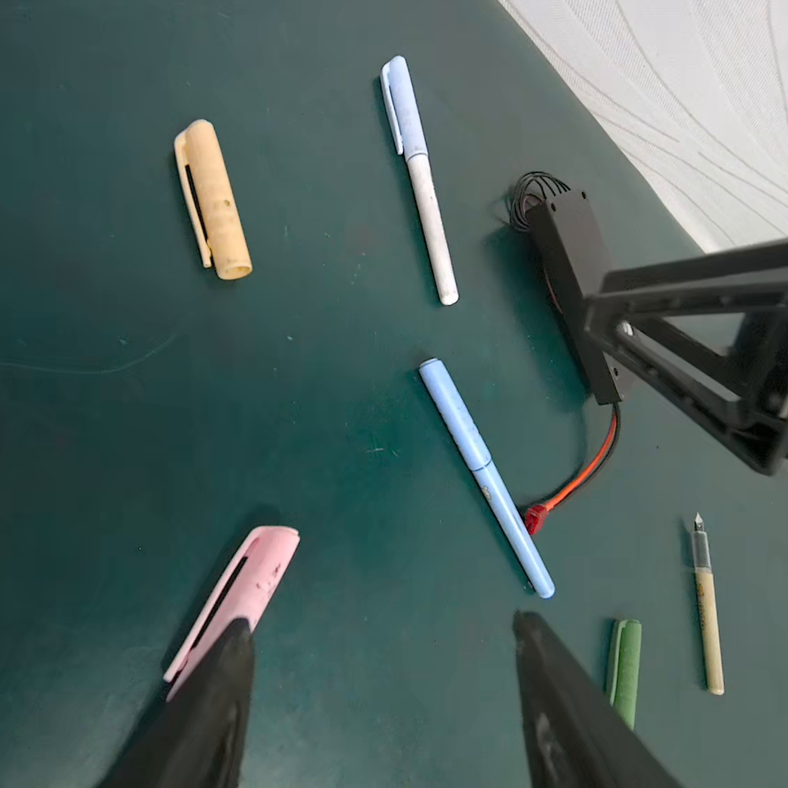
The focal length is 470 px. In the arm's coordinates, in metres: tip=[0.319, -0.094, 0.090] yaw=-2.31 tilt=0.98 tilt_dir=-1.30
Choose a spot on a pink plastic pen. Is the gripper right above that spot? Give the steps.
Pink plastic pen: at (239, 592)
Where the gripper would land: (232, 612)
Error right in the image ≈ 0.002 m
Error up in the image ≈ 0.006 m
Image right, in the arm's axes = (cos(yaw), sin(yaw)) = (cos(-2.31), sin(-2.31)) = (-0.674, -0.739)
Image up, in the arm's axes = (-sin(yaw), cos(yaw)) = (0.739, -0.674)
Move = error right × image right + error up × image up = 0.002 × (-0.674, -0.739) + 0.006 × (0.739, -0.674) = (0.003, -0.006) m
Goal = tip + move = (0.319, -0.094) + (0.003, -0.006) = (0.322, -0.100) m
Distance to move = √(0.003² + (-0.006)²) = 0.007 m
Lined up (within 0.02 m)? 0.007 < 0.02, so yes
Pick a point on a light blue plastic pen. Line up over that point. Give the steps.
Light blue plastic pen: at (485, 476)
Where the gripper would land: (232, 612)
Error right in the image ≈ 0.128 m
Error up in the image ≈ 0.049 m
Image right, in the arm's axes = (cos(yaw), sin(yaw)) = (cos(-2.31), sin(-2.31)) = (-0.674, -0.739)
Image up, in the arm's axes = (-sin(yaw), cos(yaw)) = (0.739, -0.674)
Move = error right × image right + error up × image up = 0.128 × (-0.674, -0.739) + 0.049 × (0.739, -0.674) = (-0.050, -0.128) m
Goal = tip + move = (0.319, -0.094) + (-0.050, -0.128) = (0.269, -0.222) m
Distance to move = √((-0.050)² + (-0.128)²) = 0.137 m
Lined up to begin with (within 0.02 m)? 0.137 ≥ 0.02, so no
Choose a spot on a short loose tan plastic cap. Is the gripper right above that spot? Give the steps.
Short loose tan plastic cap: at (211, 198)
Where the gripper would land: (232, 612)
Error right in the image ≈ -0.021 m
Error up in the image ≈ 0.136 m
Image right, in the arm's axes = (cos(yaw), sin(yaw)) = (cos(-2.31), sin(-2.31)) = (-0.674, -0.739)
Image up, in the arm's axes = (-sin(yaw), cos(yaw)) = (0.739, -0.674)
Move = error right × image right + error up × image up = -0.021 × (-0.674, -0.739) + 0.136 × (0.739, -0.674) = (0.115, -0.076) m
Goal = tip + move = (0.319, -0.094) + (0.115, -0.076) = (0.434, -0.170) m
Distance to move = √(0.115² + (-0.076)²) = 0.138 m
Lined up (within 0.02 m)? 0.138 ≥ 0.02, so no
